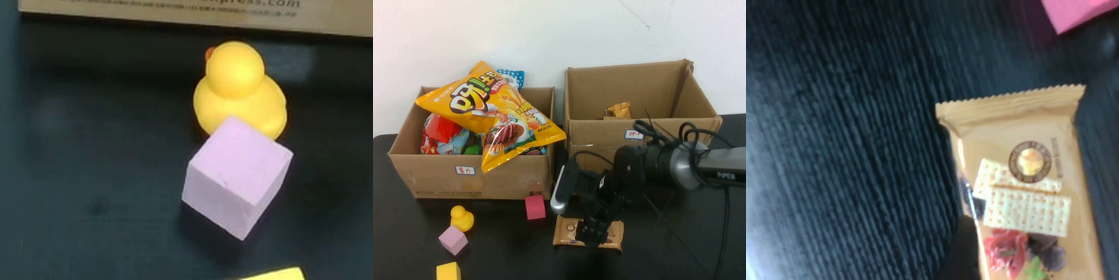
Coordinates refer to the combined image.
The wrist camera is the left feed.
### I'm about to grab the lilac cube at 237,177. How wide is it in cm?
My estimate is 4.2 centimetres.

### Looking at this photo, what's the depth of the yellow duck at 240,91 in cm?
It's 43.7 centimetres away.

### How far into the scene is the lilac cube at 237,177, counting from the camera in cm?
The depth is 39.8 centimetres.

